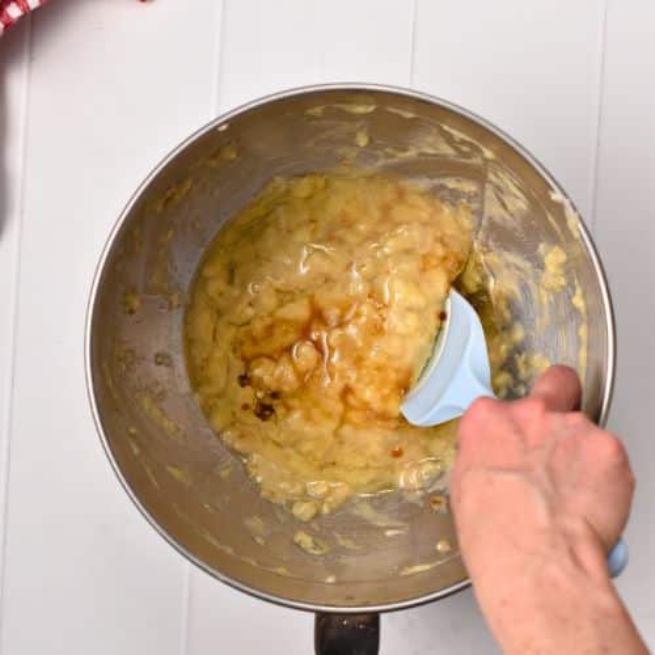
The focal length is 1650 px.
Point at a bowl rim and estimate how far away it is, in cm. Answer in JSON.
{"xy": [214, 126], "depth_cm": 69.2}
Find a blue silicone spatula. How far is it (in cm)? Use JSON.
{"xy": [464, 381], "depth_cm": 73.1}
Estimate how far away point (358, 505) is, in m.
0.776
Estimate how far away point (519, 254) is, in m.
0.760
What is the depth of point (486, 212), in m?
0.766
